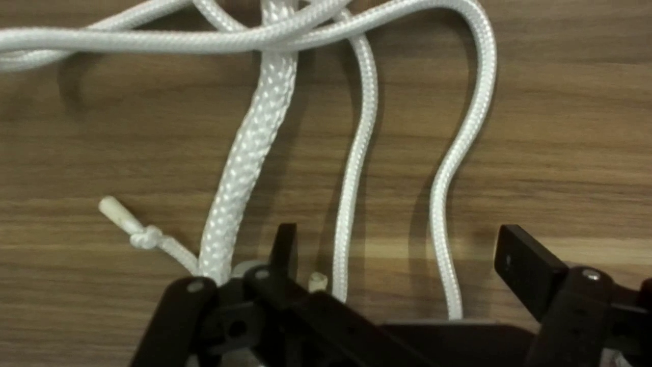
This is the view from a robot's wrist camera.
Q1. hey which is further back, the surface at [109, 323] or the surface at [352, 50]
A1. the surface at [109, 323]

Q2. Find the distance between the surface at [518, 147] and the camera. A rough figure will do.
A2. 6 in

Q3. distance from camera to the surface at [292, 140]? A rough figure will do.
A3. 6 in

Q4. Compute the depth of the surface at [530, 112] in camera coordinates. A rough figure will do.
A4. 6 in

